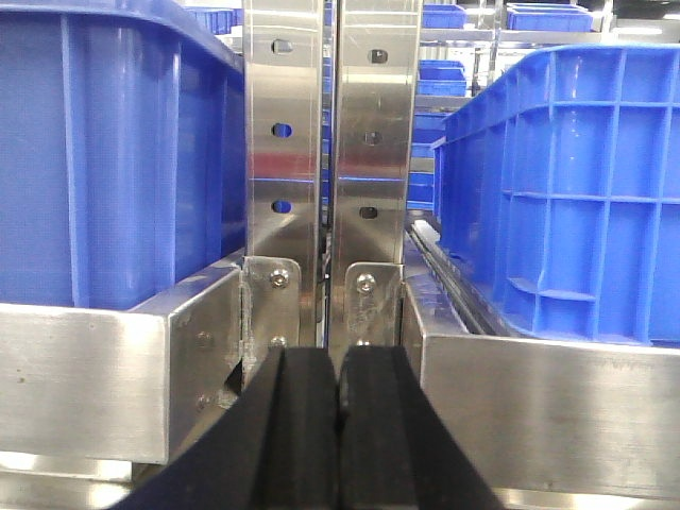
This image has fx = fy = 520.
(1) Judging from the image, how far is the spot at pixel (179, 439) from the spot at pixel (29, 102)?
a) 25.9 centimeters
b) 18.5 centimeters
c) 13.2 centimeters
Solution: b) 18.5 centimeters
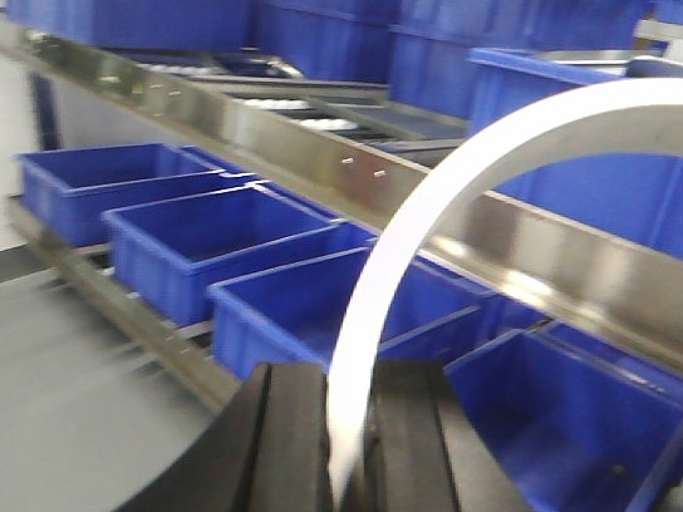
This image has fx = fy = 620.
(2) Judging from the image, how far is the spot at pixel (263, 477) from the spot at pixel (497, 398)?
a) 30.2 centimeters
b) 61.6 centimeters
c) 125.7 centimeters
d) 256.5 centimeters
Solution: c) 125.7 centimeters
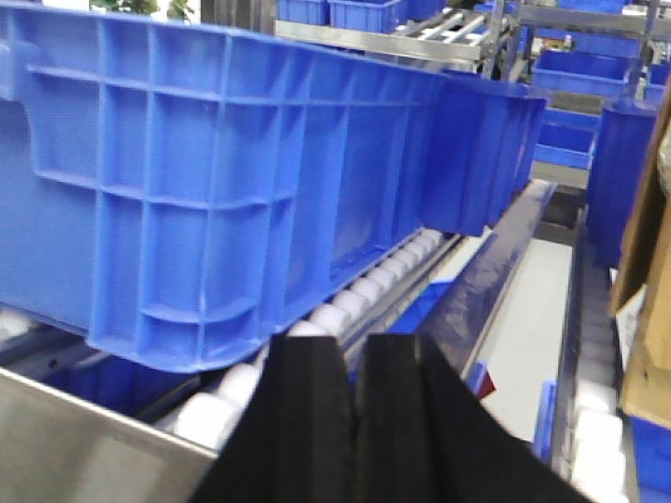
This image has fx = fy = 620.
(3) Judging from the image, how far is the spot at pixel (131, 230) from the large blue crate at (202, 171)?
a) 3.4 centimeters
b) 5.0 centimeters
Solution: b) 5.0 centimeters
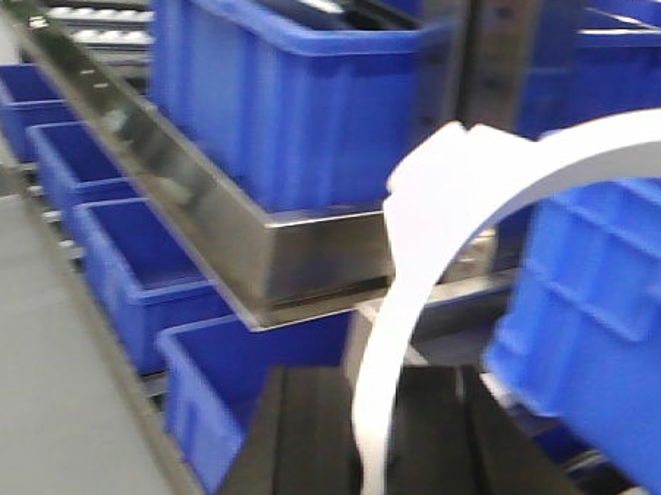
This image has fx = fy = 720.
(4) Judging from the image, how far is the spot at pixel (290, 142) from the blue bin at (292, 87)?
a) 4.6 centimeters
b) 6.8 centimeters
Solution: a) 4.6 centimeters
